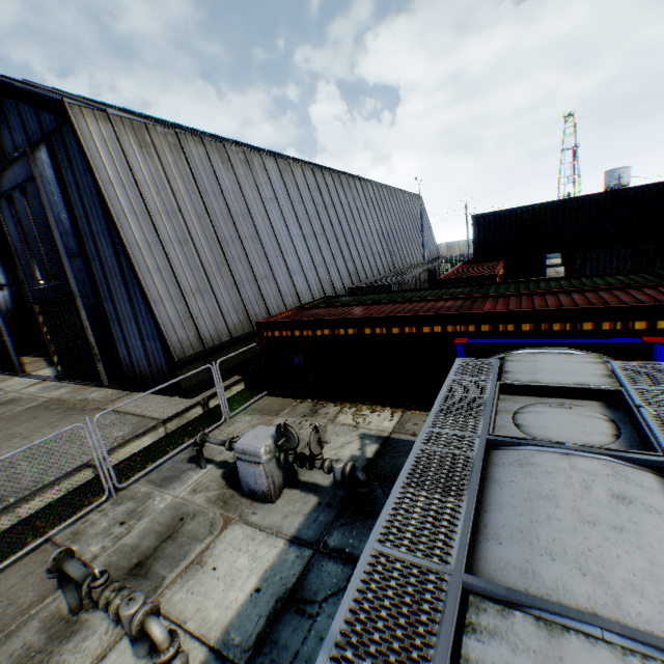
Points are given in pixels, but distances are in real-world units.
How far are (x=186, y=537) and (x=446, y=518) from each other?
20.4 feet

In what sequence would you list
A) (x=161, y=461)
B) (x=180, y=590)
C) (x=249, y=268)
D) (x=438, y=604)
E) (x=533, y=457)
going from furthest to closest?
1. (x=249, y=268)
2. (x=161, y=461)
3. (x=180, y=590)
4. (x=533, y=457)
5. (x=438, y=604)

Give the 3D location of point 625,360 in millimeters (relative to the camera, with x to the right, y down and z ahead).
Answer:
(4655, 453, 5273)

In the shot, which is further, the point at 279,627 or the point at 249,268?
the point at 249,268

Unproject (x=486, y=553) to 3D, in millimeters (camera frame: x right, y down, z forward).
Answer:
(1043, 1500, 2248)

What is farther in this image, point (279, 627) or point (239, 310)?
point (239, 310)

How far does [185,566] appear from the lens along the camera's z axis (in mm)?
5969

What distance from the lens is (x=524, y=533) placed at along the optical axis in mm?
2303

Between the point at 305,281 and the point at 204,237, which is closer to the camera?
the point at 204,237

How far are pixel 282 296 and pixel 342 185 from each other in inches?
589

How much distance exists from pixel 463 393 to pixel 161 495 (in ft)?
25.0

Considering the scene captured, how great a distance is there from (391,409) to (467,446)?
724 cm

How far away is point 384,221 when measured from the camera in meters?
34.6

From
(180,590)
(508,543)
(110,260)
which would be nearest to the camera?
(508,543)

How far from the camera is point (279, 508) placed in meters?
7.01

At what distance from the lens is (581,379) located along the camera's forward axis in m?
4.29

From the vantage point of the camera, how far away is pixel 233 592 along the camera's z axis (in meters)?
5.35

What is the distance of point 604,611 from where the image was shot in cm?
177

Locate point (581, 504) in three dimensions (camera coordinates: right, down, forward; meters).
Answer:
(1.83, 1.27, 2.44)

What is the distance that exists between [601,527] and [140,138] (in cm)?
1739

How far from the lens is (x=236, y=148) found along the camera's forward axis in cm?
1817

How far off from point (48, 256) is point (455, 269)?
21212 mm

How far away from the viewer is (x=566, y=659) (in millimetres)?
1594
